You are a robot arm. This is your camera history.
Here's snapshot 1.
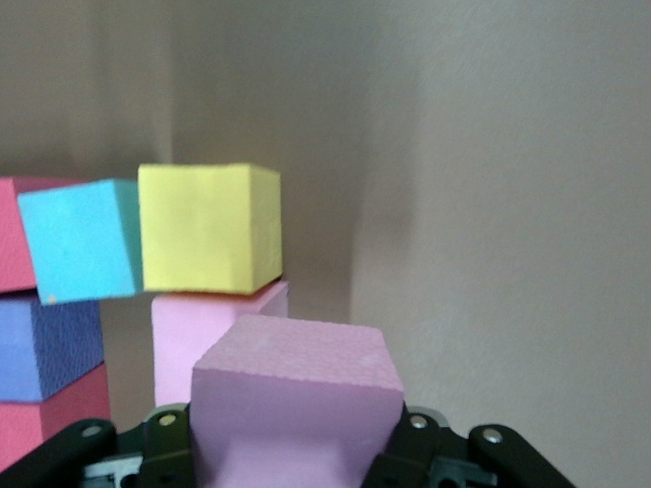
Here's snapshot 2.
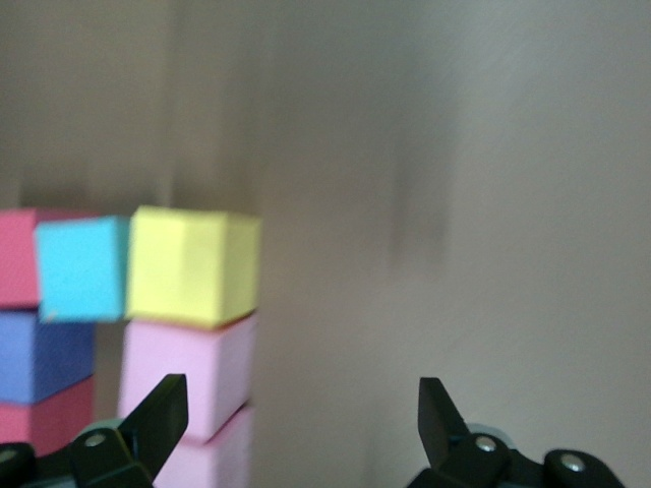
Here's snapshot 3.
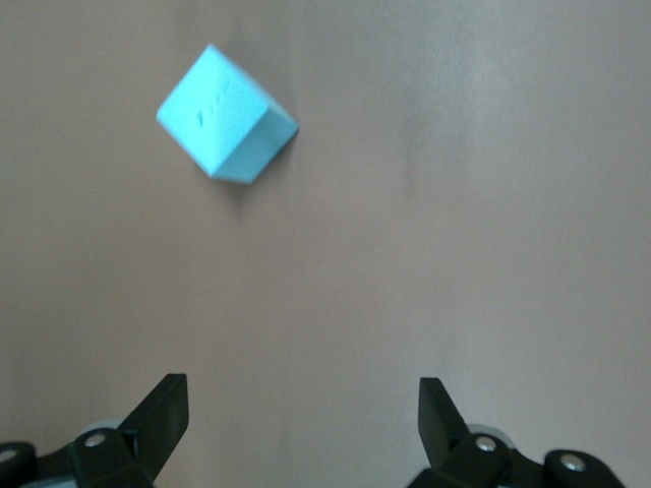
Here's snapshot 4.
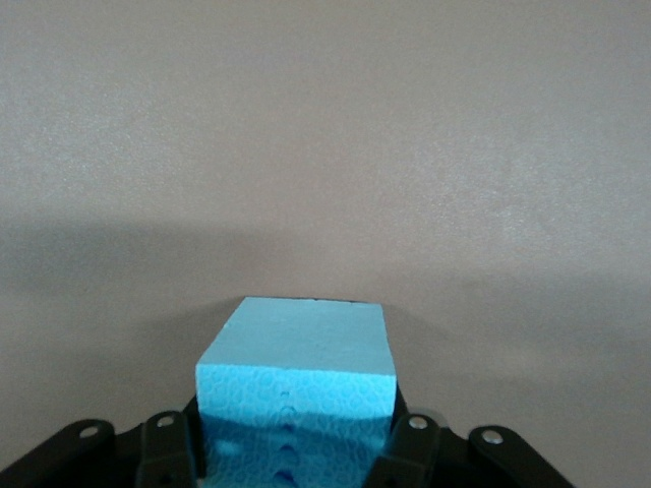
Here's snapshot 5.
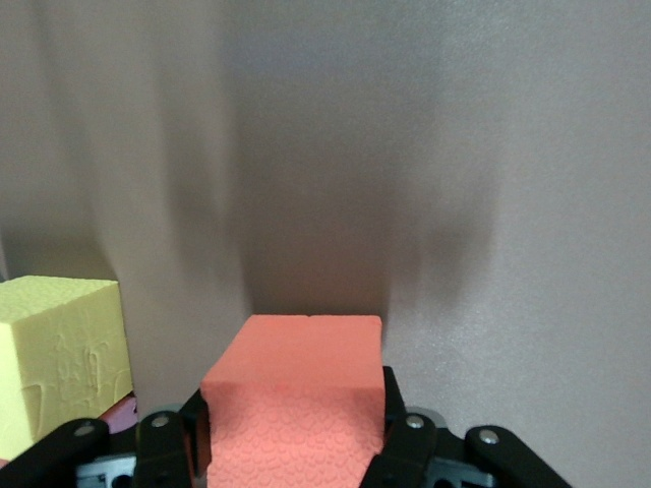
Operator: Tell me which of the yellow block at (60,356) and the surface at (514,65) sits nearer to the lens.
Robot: The surface at (514,65).
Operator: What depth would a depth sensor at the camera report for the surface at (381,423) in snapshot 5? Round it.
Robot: 12 cm.
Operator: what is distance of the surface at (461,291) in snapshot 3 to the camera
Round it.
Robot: 29 cm.
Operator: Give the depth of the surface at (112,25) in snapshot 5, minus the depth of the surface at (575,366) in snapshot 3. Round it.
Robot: -10 cm.
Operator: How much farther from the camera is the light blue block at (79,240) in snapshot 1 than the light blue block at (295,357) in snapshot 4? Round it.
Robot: 9 cm.
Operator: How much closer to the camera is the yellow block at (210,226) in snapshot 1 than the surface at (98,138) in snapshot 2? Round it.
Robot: 11 cm.
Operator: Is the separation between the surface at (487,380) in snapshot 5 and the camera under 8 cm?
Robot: No.
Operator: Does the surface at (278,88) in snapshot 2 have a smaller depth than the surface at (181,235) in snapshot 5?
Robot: No.
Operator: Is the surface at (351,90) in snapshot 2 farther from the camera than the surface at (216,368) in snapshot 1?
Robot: Yes.
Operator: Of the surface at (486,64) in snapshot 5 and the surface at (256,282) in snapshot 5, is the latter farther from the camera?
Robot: Yes.
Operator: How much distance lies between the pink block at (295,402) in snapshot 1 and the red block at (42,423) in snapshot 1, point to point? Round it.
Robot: 20 cm.
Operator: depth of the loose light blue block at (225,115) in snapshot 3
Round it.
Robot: 25 cm.
